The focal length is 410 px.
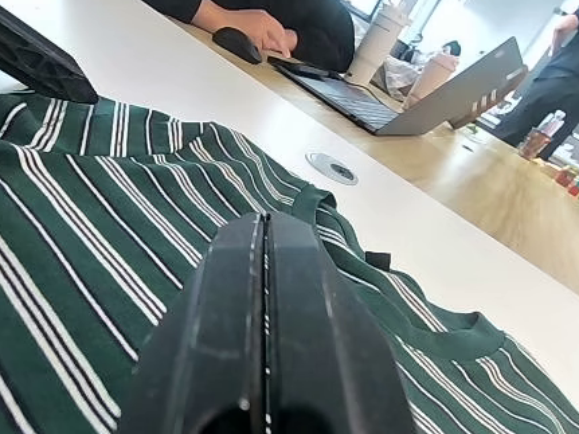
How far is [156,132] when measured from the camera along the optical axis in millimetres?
279

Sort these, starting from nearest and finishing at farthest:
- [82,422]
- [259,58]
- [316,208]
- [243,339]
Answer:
[243,339], [82,422], [316,208], [259,58]

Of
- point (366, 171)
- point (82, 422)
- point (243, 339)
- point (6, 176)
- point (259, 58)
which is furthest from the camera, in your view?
point (259, 58)

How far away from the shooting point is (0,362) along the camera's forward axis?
120 mm

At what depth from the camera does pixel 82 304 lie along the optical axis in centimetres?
15.0

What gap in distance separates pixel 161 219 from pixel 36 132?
9.2 cm

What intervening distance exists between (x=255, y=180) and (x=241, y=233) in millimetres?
219

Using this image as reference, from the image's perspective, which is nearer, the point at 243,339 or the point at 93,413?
the point at 243,339

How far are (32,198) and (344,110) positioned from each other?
0.63 metres

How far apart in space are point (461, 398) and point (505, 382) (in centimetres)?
4.5

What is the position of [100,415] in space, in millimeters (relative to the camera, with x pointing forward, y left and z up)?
(123, 59, -62)

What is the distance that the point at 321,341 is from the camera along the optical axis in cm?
6.2

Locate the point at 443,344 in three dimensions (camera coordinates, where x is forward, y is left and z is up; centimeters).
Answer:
(24.9, -9.0, -7.5)

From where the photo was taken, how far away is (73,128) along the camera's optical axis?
0.24 metres

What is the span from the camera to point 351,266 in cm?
25.5

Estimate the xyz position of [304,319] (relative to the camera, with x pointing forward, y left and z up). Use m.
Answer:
(0.064, -0.002, -0.016)

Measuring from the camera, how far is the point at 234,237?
83 mm

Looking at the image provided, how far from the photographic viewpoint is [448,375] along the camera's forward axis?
0.23 m

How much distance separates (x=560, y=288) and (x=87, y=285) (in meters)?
0.50

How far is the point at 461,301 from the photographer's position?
33.2 cm

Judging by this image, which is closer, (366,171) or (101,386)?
(101,386)

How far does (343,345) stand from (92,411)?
0.331 ft

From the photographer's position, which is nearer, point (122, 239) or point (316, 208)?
point (122, 239)
